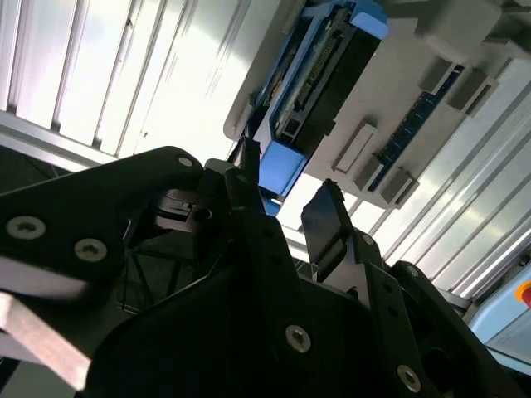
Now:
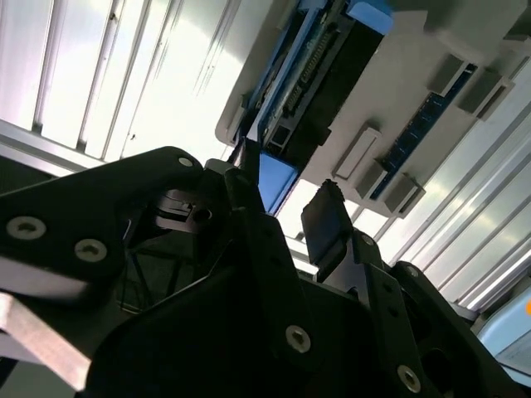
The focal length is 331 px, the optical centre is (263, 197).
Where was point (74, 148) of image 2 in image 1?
[90, 146]
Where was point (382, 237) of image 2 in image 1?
[379, 228]
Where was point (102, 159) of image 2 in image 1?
[116, 155]
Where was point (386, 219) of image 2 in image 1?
[383, 210]
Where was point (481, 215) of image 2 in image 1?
[472, 205]
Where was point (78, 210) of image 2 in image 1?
on the gripper
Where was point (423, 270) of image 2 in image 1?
[418, 260]
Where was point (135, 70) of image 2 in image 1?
[149, 71]
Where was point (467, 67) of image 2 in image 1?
[455, 68]
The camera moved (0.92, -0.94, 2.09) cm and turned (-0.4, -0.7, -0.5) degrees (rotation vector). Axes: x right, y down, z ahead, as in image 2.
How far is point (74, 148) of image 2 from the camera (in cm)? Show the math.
In image 1: (90, 146)
Lens distortion: small
Without the rotation = (90, 146) rotated by (0.4, 0.7, 0.5) degrees = (95, 142)
Parallax in x = 95 - 74 = 21 px
Pixels from centre = 95 - 263 = -168 px
Depth = (focal length * move right - pixels from centre * move ahead) / parallax = (331 * 0.92 - (-168) * 2.09) / 21 = (304.52 - (-351.12)) / 21 = 655.64 / 21 = 31.2 cm
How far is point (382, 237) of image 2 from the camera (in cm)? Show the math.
In image 1: (379, 228)
Lens distortion: small
Without the rotation = (379, 228) rotated by (0.4, 0.7, 0.5) degrees = (383, 227)
Parallax in y = 227 - 237 = -10 px
Pixels from centre = 227 - 197 = 30 px
Depth = (focal length * move down - pixels from centre * move ahead) / parallax = (331 * (-0.94) - 30 * 2.09) / (-10) = (-311.14 - 62.7) / (-10) = -373.84 / (-10) = 37.4 cm
